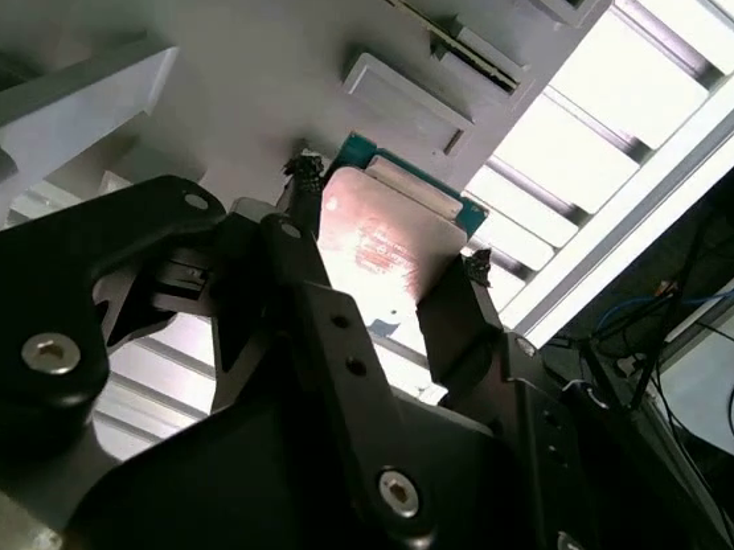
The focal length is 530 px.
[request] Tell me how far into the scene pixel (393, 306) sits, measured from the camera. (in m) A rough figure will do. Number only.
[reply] 0.16
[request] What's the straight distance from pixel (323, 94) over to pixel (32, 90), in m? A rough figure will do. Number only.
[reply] 0.12
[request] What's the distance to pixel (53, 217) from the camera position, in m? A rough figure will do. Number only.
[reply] 0.08
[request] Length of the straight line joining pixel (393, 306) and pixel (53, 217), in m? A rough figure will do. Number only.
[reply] 0.10
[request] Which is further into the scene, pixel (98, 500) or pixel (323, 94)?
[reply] pixel (323, 94)
